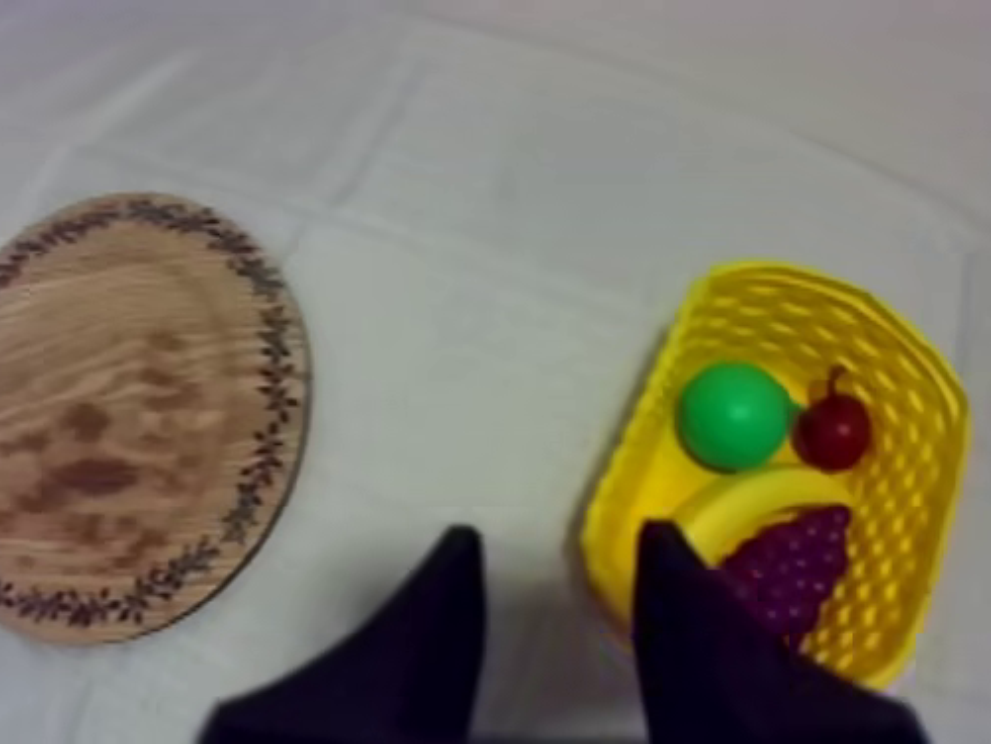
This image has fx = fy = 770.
The green fruit at pixel (x=734, y=412) has a width of 6.2 cm.
Comparing the desk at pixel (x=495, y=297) and the yellow basket, the smaller distance from the camera belongs to the yellow basket.
Along the camera's viewing axis, the small red fruit at pixel (x=835, y=426) is 44.1 cm out.
The direct distance between the banana at pixel (x=768, y=495) and the grapes at pixel (x=788, y=568) works out to 4.5 cm.
